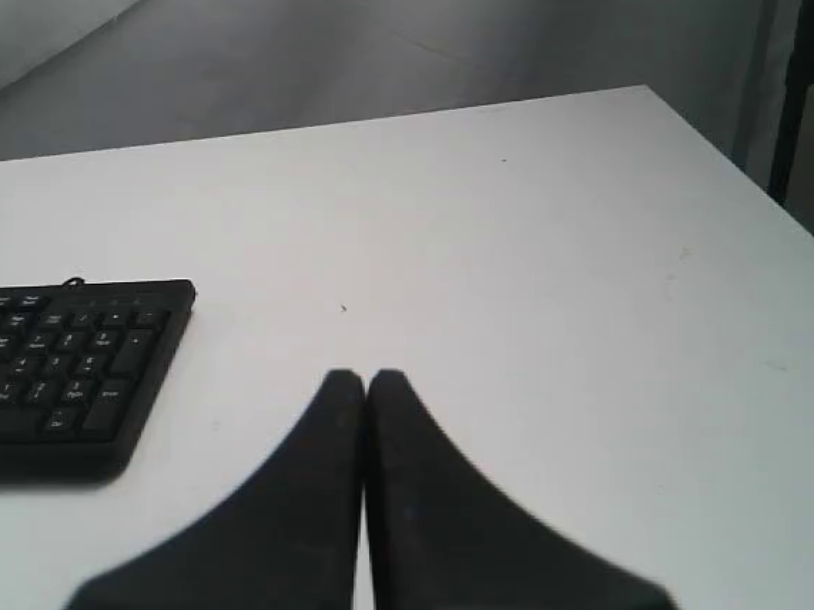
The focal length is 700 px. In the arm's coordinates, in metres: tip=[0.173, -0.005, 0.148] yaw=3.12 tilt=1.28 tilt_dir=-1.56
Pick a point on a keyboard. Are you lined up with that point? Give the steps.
Keyboard: at (30, 382)
Spot straight below the gripper: below the picture
Offset right in the picture ≈ -0.188 m
Offset up in the picture ≈ 0.183 m
Picture right, in the arm's axes = (cos(yaw), sin(yaw)) = (cos(3.12), sin(3.12)) = (-1.000, 0.022)
Picture up, in the arm's axes = (-sin(yaw), cos(yaw)) = (-0.022, -1.000)
Move = offset right × picture right + offset up × picture up = -0.188 × (-1.000, 0.022) + 0.183 × (-0.022, -1.000) = (0.184, -0.187) m
Goal = tip + move = (0.173, -0.005) + (0.184, -0.187) = (0.357, -0.192) m
Distance to move = √(0.184² + (-0.187)²) = 0.262 m
Lined up (within 0.02 m)? 0.262 ≥ 0.02, so no
